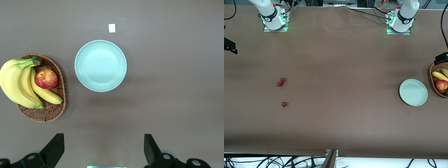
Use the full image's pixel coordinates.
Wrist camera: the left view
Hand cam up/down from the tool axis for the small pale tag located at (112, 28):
up
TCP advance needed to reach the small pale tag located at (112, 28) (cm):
35.9
